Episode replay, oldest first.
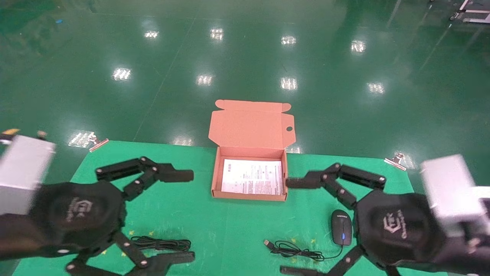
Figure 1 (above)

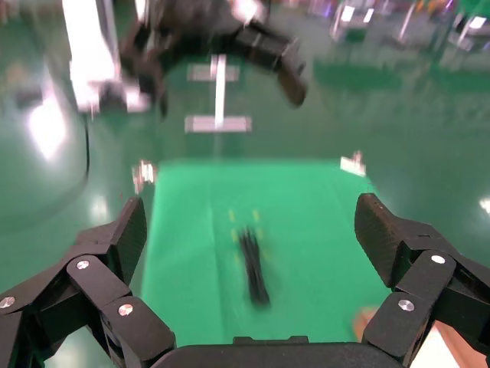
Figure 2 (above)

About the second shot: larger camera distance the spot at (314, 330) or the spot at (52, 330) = spot at (314, 330)
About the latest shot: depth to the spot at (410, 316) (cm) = 7.9
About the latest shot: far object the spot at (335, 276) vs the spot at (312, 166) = spot at (312, 166)
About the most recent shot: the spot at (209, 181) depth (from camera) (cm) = 80.9
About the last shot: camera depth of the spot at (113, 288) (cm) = 8.8
